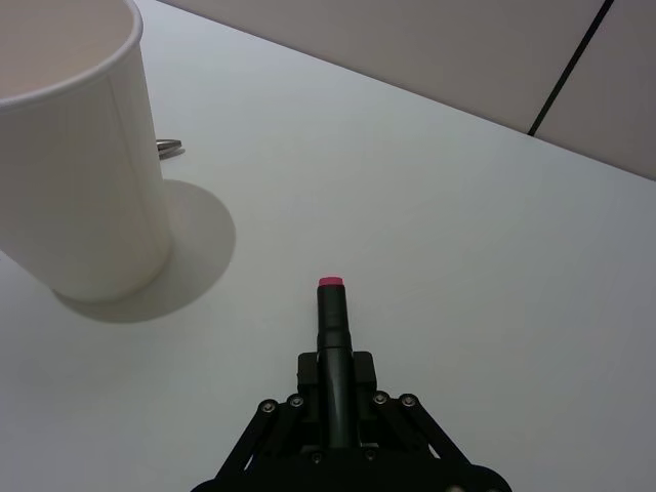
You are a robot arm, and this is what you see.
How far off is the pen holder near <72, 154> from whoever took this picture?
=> 12.4 cm
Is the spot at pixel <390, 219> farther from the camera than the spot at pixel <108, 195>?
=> yes
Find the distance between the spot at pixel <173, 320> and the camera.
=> 18.1 cm
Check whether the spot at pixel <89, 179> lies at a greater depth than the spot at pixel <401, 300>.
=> no
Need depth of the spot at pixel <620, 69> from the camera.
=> 24.8 cm
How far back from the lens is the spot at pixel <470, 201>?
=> 24.1 cm
